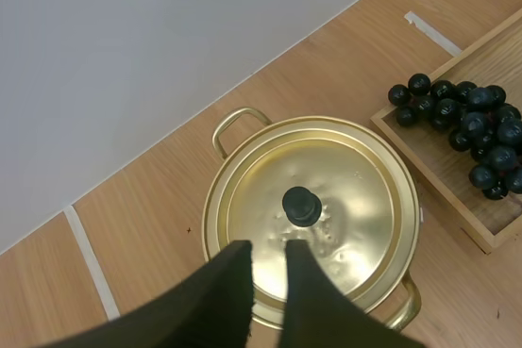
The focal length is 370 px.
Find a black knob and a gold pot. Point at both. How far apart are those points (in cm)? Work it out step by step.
Black knob: pixel (300, 205), depth ~ 26.1 cm
Gold pot: pixel (351, 205), depth ~ 28.1 cm
Gap in the image plane ~ 3.9 cm
Depth gap = 28.1 - 26.1 = 2.0 cm
Distance = sqrt(gap in the image plane**2 + depth gap**2) = sqrt(3.9**2 + 2.0**2) = 4.4 cm
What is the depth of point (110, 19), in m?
0.294
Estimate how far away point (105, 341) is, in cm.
5.9
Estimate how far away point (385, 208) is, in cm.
27.8
